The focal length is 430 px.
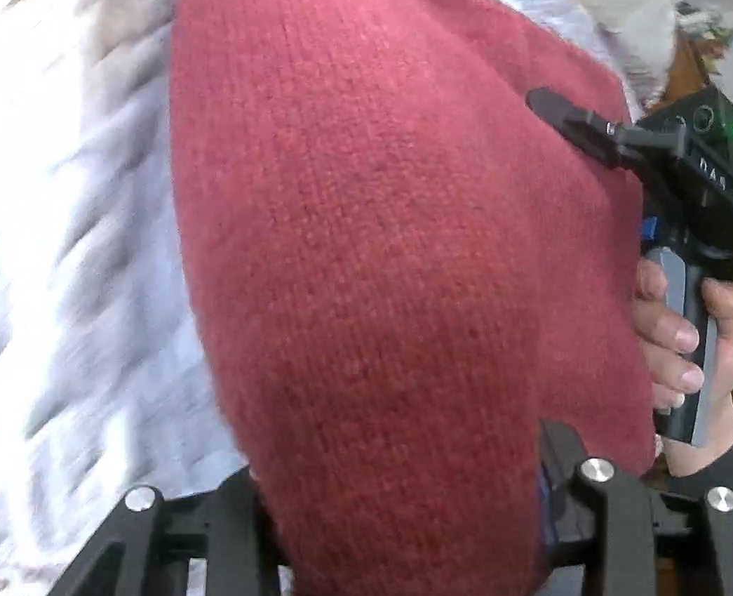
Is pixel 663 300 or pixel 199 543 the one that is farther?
pixel 663 300

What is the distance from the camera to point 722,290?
0.175m

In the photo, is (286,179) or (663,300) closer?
(286,179)

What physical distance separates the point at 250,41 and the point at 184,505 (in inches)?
3.82

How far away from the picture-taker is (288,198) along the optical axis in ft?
0.231

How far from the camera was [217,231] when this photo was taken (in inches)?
3.02

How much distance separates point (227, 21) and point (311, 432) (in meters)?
0.086

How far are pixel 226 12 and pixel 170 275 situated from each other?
0.071 m

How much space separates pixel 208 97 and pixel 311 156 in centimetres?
3.1

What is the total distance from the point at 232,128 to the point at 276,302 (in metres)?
0.035

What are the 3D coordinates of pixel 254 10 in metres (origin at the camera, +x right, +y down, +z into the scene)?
(-0.027, -0.061, 0.076)

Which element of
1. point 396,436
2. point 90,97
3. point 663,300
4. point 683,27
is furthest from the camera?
point 683,27

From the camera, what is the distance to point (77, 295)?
0.095 metres

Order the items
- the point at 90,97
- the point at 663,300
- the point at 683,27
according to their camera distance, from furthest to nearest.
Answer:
the point at 683,27 → the point at 663,300 → the point at 90,97

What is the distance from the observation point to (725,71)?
1661 mm

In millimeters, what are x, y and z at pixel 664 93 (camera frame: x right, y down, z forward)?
(1395, -993, 1535)

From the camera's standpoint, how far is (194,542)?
71 millimetres

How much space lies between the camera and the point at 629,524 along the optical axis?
0.188 ft

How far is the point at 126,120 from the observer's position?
10.5 centimetres

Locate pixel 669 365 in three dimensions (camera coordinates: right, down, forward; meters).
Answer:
(0.158, 0.037, 0.185)

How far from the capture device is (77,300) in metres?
0.095

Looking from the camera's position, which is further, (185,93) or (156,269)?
(156,269)
